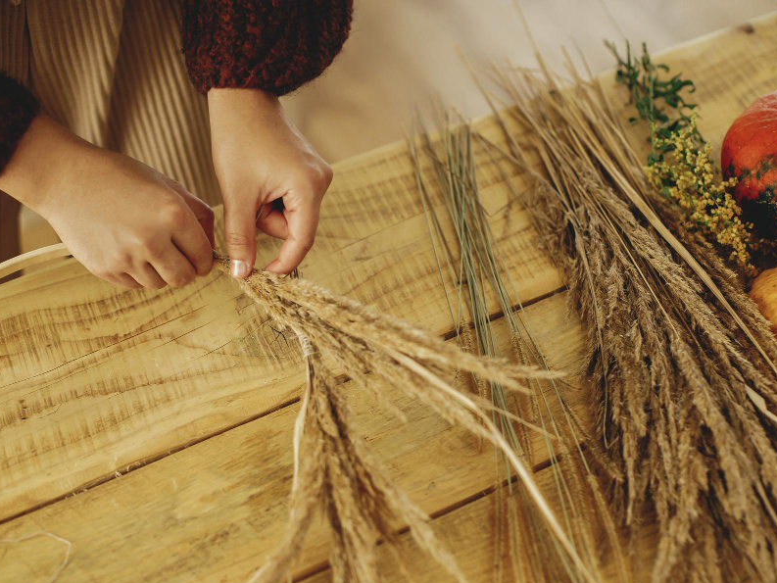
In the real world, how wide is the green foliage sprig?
66 millimetres
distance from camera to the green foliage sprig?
626 millimetres
